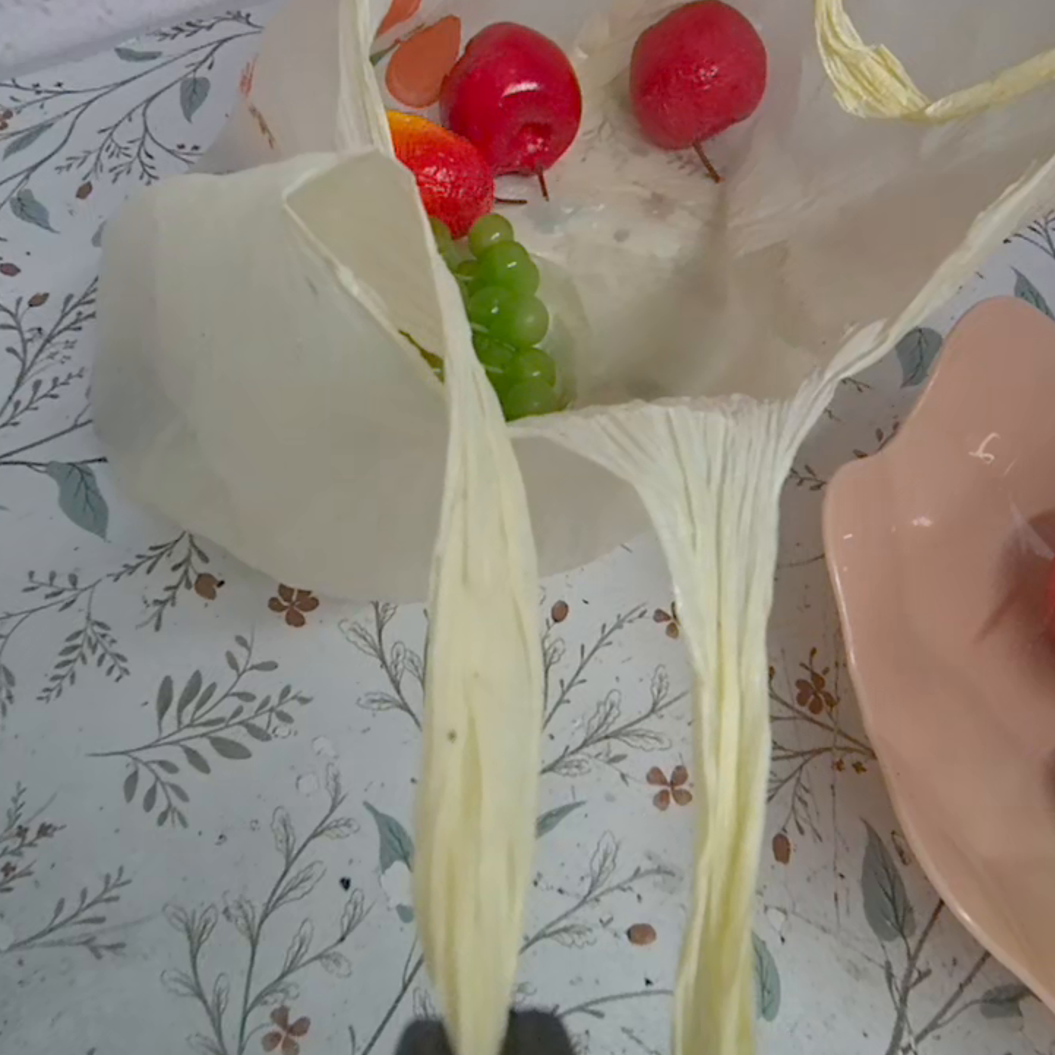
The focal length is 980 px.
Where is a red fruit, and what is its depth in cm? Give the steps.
Pixel: (511, 89)
Endpoints: (465, 49), (565, 149)
Size in the image = √((565 − 465)² + (149 − 49)²) = 141 px
True size ≈ 5.6 cm
Depth = focal length × true size ÷ size in the image = 980 × 5.6 ÷ 141 = 38.9 cm
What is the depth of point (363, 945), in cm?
27.5
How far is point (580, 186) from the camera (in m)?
0.432
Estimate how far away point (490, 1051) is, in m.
0.083
